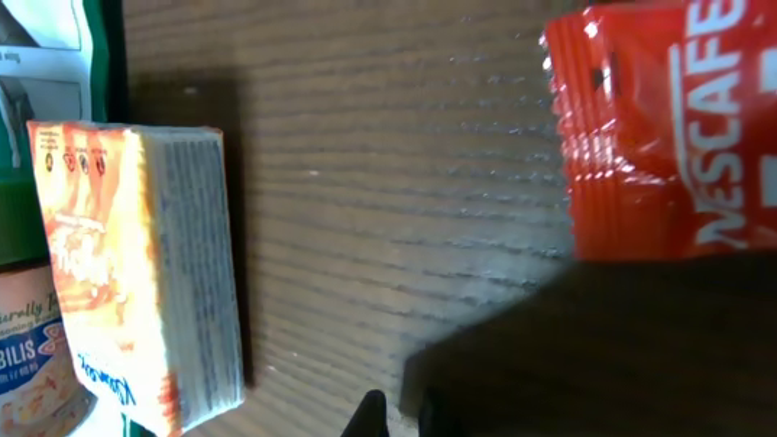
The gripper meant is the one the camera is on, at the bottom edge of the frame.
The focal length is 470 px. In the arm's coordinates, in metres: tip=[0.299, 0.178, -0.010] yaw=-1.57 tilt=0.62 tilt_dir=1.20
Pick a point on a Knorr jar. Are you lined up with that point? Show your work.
Knorr jar: pixel (16, 402)
Where the gripper would land if lowered straight down: (415, 416)
Error right in the image ≈ -0.109 m
Error up in the image ≈ -0.015 m, after correcting for the viewing angle (in raw pixels, the point is above the landing spot)
Image right, in the arm's axes = (cos(yaw), sin(yaw)) = (cos(-1.57), sin(-1.57)) = (0.001, -1.000)
Image up, in the arm's axes = (-sin(yaw), cos(yaw)) = (1.000, 0.001)
Move = error right × image right + error up × image up = -0.109 × (0.001, -1.000) + (-0.015) × (1.000, 0.001) = (-0.015, 0.109) m
New position = tip + move = (0.299, 0.178) + (-0.015, 0.109) = (0.284, 0.287) m
Distance to move = √((-0.015)² + 0.109²) = 0.110 m
Lined up (within 0.02 m)? 0.110 ≥ 0.02, so no
